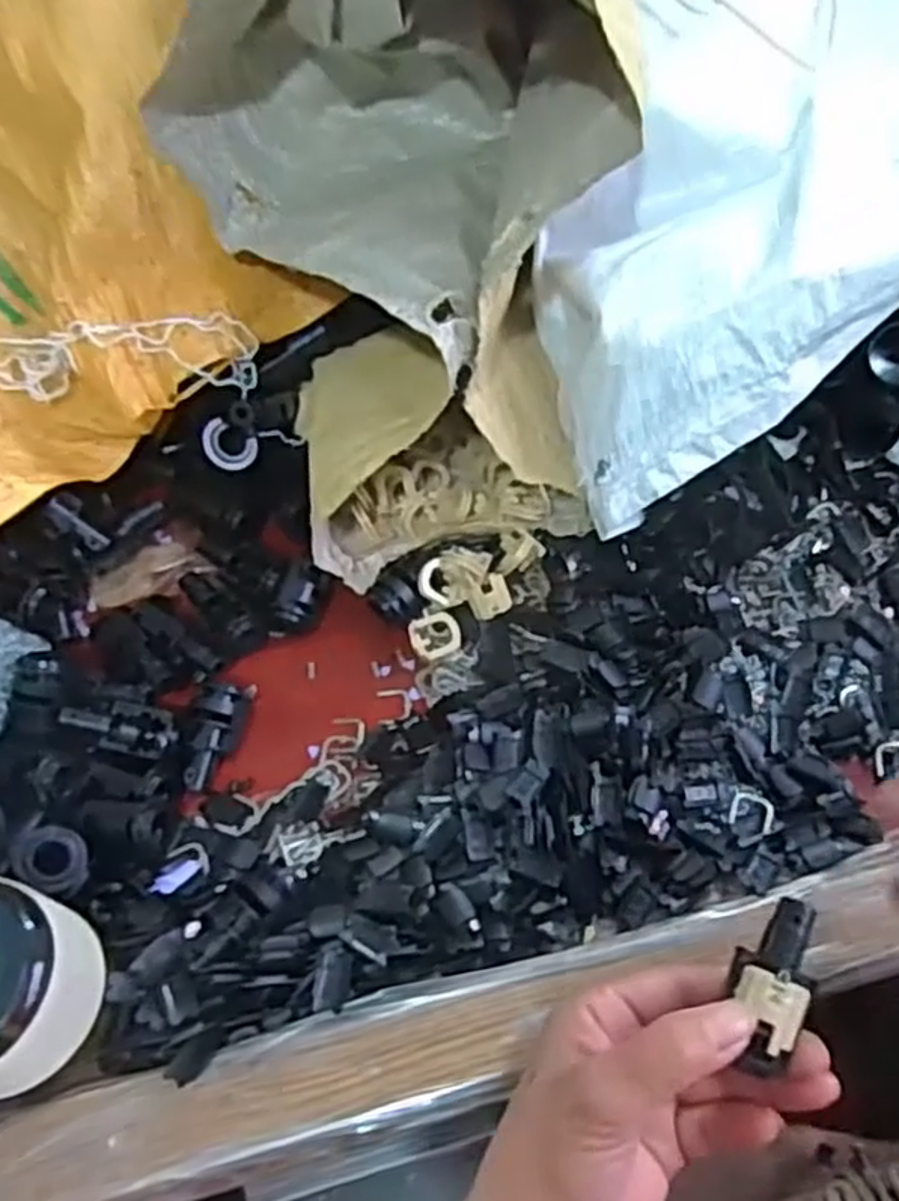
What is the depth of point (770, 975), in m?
0.284
